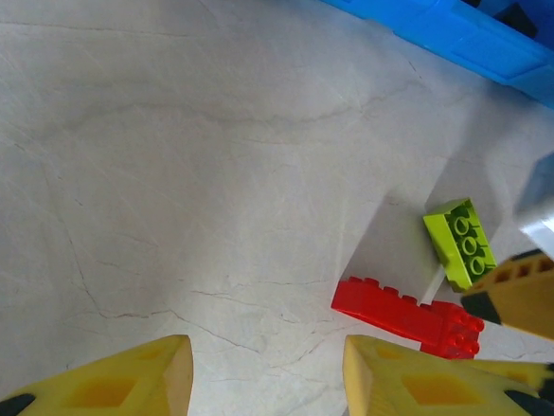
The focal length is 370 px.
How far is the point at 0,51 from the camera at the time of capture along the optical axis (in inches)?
7.30

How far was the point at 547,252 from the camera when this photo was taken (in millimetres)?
118

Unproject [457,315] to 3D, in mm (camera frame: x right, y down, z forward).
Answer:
(126, 74, 259)

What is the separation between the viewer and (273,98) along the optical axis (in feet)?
0.808

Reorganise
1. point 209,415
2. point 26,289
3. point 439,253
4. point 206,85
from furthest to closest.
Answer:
point 439,253
point 206,85
point 209,415
point 26,289

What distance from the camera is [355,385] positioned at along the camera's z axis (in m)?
0.083

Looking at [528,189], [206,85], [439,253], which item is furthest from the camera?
[439,253]

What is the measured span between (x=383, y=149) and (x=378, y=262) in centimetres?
8.4

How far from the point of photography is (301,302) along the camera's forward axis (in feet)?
0.776

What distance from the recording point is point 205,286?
213 millimetres

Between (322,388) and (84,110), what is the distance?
8.58 inches

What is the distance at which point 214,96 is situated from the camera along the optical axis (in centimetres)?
23.0

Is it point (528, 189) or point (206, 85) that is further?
point (206, 85)

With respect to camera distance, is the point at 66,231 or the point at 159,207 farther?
the point at 159,207

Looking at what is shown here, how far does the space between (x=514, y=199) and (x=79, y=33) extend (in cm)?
35.6

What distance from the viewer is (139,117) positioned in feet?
0.688

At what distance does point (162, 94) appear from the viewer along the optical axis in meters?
0.217

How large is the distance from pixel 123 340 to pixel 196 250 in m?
0.061

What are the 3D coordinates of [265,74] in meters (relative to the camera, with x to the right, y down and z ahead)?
(-0.008, -0.088, 0.247)

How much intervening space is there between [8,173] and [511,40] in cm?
32.6

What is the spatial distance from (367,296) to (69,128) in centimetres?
19.1

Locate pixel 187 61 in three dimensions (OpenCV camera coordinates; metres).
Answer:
(-0.054, -0.089, 0.226)

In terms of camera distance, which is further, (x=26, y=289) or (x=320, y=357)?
(x=320, y=357)
